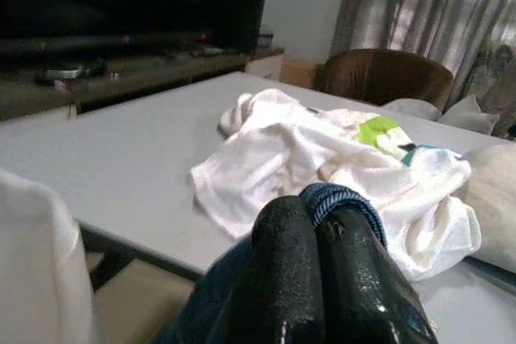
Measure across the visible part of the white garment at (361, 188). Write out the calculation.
Physical span ≈ 27.3 cm
Endpoints: (215, 153), (475, 216)
Span in the image = sqrt((475 - 215)^2 + (216 - 153)^2) = 268 px
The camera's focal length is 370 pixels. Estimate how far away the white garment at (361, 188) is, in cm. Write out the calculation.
Depth = focal length * physical span / span in the image = 370 * 27.3 / 268 = 37.7 cm
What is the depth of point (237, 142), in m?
0.41
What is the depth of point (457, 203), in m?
0.36
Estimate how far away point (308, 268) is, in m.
0.06
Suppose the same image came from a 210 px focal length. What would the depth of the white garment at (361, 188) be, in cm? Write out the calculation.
Depth = focal length * physical span / span in the image = 210 * 27.3 / 268 = 21.4 cm
